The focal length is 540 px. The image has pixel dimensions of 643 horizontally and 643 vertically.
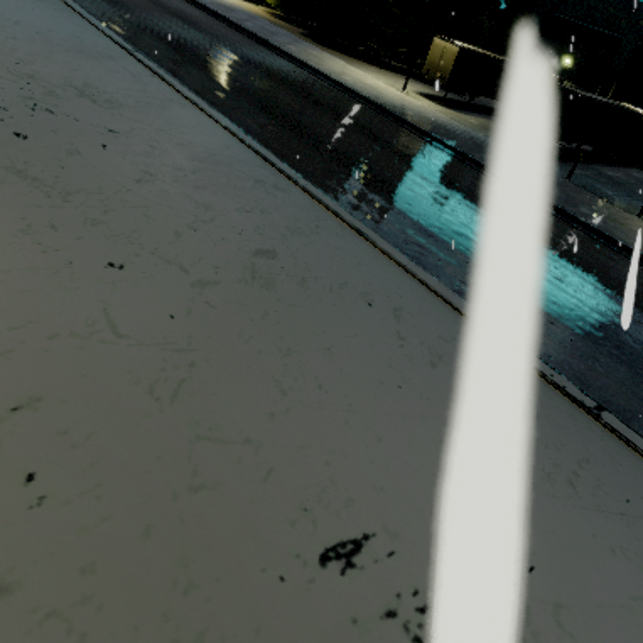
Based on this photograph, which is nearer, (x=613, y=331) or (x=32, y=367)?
(x=32, y=367)

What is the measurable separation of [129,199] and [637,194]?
107 feet

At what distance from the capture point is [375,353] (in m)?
1.12

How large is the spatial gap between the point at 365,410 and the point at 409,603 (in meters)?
0.34

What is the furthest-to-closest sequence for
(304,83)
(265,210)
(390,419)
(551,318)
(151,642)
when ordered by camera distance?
(304,83) > (551,318) > (265,210) > (390,419) > (151,642)

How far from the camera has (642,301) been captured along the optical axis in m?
14.4

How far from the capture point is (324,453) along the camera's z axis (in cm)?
87

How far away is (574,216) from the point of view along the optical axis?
1889 cm

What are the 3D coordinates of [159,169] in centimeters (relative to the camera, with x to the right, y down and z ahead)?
(-45, -44, 156)

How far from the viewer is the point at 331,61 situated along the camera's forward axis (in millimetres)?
31780

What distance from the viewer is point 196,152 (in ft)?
5.75

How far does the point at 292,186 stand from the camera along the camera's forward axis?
176 cm

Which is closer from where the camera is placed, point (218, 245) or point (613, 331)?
point (218, 245)

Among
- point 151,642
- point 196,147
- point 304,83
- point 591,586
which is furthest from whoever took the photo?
point 304,83

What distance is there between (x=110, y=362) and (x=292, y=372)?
0.30 metres

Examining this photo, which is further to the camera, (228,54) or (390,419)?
(228,54)

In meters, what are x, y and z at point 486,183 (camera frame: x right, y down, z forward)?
(6.48, -5.42, 20.09)

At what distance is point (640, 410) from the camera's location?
9.60 m

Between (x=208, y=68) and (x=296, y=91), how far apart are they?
3.71 m

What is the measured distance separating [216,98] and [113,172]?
735 inches

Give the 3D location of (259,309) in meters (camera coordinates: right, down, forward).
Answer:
(-0.12, -0.03, 1.14)

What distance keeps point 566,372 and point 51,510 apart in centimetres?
1062

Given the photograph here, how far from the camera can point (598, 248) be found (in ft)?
56.8
